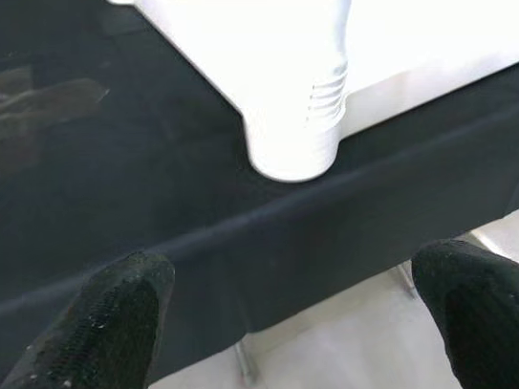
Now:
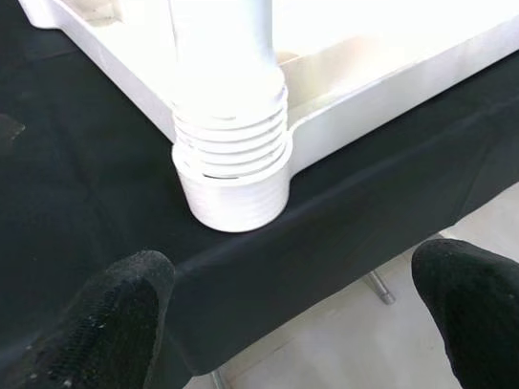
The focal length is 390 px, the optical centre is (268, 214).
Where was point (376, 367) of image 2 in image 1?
[396, 360]
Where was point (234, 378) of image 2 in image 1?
[258, 356]
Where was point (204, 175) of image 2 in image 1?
moved
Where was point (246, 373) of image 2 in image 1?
[269, 352]
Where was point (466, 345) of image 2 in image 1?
on the gripper
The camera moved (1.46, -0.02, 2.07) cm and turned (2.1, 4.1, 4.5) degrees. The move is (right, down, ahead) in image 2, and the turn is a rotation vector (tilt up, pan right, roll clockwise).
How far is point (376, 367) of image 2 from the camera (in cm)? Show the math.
Match in image 1: (396, 360)
Lens distortion: small
Corrected for the turn = (396, 360) rotated by (-2.1, -4.1, -4.5) degrees = (379, 364)
Parallax in x = 379 - 376 = 3 px, too small to triangulate
Depth ~ 89.2 cm
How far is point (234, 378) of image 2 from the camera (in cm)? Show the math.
Match in image 1: (258, 356)
Lens distortion: small
Corrected for the turn = (258, 356) rotated by (-2.1, -4.1, -4.5) degrees = (242, 374)
Parallax in x = 242 - 234 = 8 px, too small to triangulate
Depth ~ 88.6 cm
